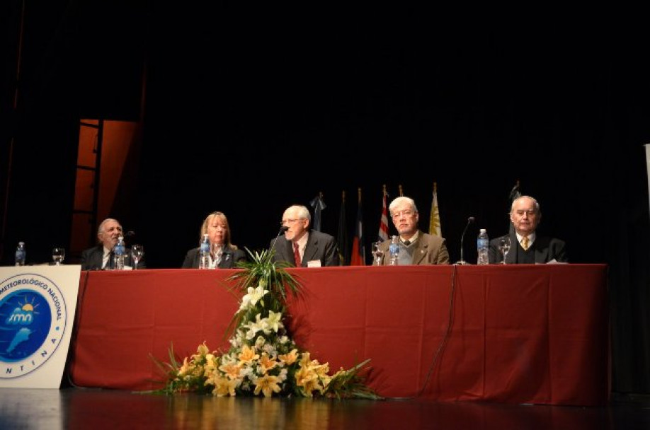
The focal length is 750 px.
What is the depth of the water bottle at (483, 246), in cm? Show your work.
Opposite edges: (482, 228), (482, 264)
True size: about 19.9 cm
Size in pixels = 264 - 228 = 36 px
Distance from the camera = focal length * true size / size in pixels = 750 * 19.9 / 36 = 414.6 cm
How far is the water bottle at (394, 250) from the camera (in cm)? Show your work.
Opposite edges: (393, 235), (393, 265)
True size: about 16.5 cm
Size in pixels = 265 - 235 = 30 px
Distance from the camera = focal length * true size / size in pixels = 750 * 16.5 / 30 = 412.5 cm
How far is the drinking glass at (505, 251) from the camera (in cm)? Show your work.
Opposite edges: (506, 235), (500, 263)
True size: about 16.3 cm
Size in pixels = sqrt((506 - 500)^2 + (263 - 235)^2) = 29 px
Distance from the camera = focal length * true size / size in pixels = 750 * 16.3 / 29 = 421.6 cm
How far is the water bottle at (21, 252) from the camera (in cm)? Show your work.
Opposite edges: (21, 241), (19, 266)
True size: about 16.1 cm
Size in pixels = sqrt((21 - 19)^2 + (266 - 241)^2) = 25 px
Distance from the camera = focal length * true size / size in pixels = 750 * 16.1 / 25 = 483.0 cm
